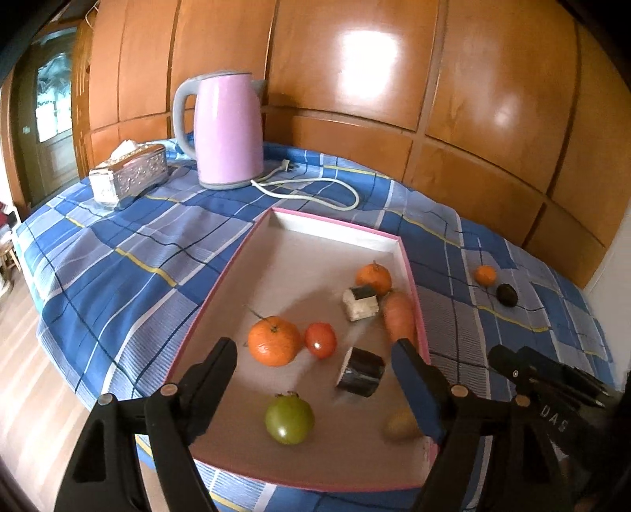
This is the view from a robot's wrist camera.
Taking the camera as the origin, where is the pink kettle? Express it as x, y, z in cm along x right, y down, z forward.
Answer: [-15.7, -26.4, 36.5]
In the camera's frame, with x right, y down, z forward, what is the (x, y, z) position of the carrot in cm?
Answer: [7.9, 3.7, 21.0]
